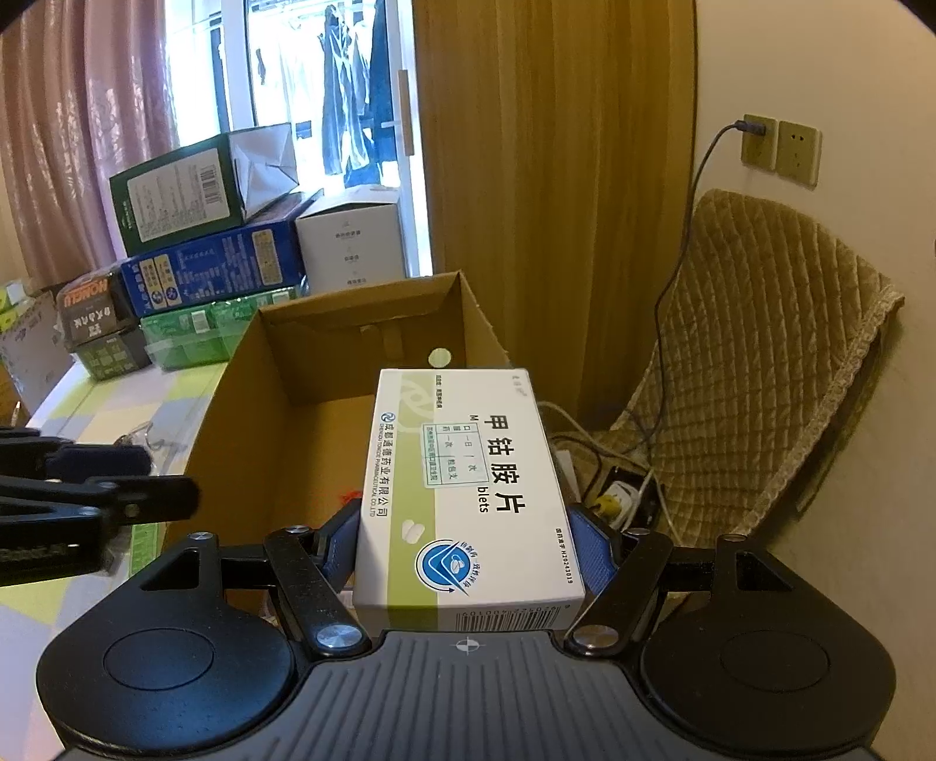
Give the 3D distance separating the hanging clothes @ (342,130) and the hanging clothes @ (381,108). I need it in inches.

8.7 in

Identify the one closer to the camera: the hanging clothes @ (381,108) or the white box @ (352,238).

The white box

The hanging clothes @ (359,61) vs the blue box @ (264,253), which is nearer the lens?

The blue box

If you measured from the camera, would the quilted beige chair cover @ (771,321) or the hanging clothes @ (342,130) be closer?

The quilted beige chair cover

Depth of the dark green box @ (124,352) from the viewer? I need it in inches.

21.3 in

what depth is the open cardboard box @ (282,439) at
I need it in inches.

16.3 in

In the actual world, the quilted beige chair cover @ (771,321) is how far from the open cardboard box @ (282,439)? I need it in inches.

24.8 in

